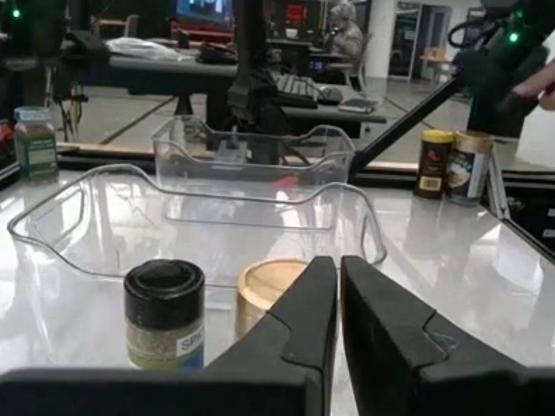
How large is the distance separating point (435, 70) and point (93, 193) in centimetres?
387.6

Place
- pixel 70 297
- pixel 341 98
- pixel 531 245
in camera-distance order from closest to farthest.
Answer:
pixel 70 297 < pixel 531 245 < pixel 341 98

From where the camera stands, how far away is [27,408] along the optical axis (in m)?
0.037

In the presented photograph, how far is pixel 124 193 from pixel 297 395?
665mm

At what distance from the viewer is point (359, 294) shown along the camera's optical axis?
8.3 centimetres

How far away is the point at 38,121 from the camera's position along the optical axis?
0.657m

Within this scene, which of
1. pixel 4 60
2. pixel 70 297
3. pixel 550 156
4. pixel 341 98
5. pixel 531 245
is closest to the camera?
pixel 70 297

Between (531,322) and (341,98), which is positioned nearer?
(531,322)

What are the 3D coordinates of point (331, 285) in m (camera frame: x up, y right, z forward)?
(-0.015, 0.010, 0.087)

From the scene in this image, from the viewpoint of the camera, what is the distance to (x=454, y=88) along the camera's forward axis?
2.408ft

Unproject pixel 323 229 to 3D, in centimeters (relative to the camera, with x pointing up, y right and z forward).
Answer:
(-2.7, 5.9, 58.1)

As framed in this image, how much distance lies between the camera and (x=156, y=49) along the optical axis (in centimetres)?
115.3

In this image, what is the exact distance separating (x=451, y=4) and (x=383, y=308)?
14.643ft

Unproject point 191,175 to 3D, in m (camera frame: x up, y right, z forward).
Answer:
(0.041, -0.108, 0.576)

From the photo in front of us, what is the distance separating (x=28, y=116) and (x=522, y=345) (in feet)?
2.199

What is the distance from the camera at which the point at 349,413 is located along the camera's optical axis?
12.14 inches

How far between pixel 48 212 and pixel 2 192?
11.4 cm

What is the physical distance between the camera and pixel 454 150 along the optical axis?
2.393 ft

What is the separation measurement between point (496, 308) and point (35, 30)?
598 mm

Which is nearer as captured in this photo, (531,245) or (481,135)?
(531,245)

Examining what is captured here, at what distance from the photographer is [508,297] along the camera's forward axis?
0.473 metres

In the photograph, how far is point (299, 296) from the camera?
0.269 ft

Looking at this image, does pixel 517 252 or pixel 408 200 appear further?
pixel 408 200
